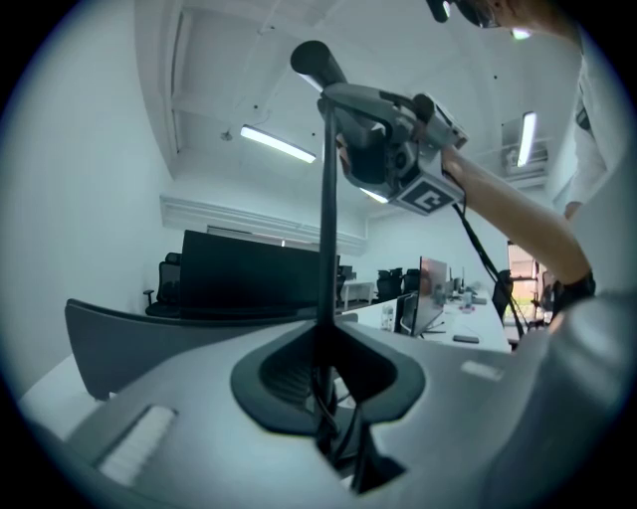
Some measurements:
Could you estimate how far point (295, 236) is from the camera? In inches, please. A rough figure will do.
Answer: 150 in
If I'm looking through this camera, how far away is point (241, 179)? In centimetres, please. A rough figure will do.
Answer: 287 cm
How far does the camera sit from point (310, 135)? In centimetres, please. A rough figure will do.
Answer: 240 cm
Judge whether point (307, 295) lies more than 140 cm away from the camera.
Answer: no
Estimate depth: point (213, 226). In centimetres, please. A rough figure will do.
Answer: 276 cm
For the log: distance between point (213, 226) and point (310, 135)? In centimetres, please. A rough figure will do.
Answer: 265 cm
